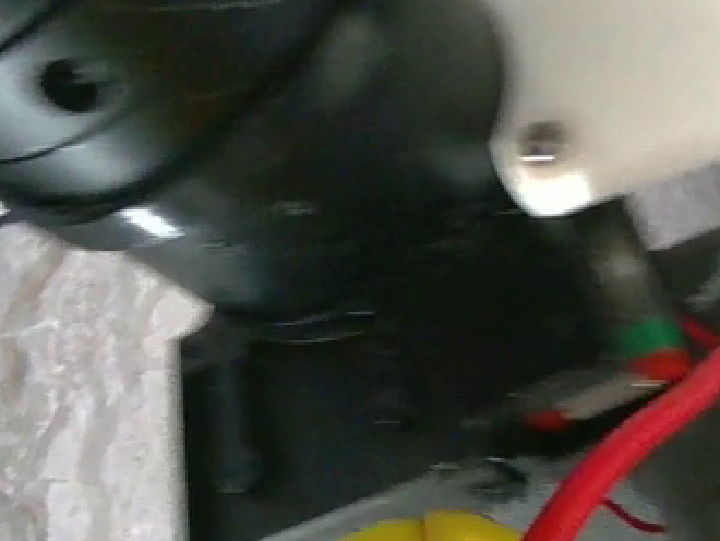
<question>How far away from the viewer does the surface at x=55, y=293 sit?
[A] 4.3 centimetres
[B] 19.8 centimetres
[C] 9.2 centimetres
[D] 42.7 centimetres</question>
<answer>[D] 42.7 centimetres</answer>
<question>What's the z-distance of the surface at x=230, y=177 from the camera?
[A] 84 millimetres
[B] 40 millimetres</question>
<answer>[A] 84 millimetres</answer>
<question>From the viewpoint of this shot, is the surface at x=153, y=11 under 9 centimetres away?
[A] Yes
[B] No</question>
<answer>[A] Yes</answer>
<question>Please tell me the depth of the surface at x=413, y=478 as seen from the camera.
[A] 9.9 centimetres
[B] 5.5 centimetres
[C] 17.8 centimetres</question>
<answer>[A] 9.9 centimetres</answer>
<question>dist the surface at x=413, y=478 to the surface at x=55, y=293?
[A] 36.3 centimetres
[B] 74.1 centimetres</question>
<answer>[A] 36.3 centimetres</answer>
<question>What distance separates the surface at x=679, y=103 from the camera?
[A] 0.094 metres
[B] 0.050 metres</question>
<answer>[A] 0.094 metres</answer>
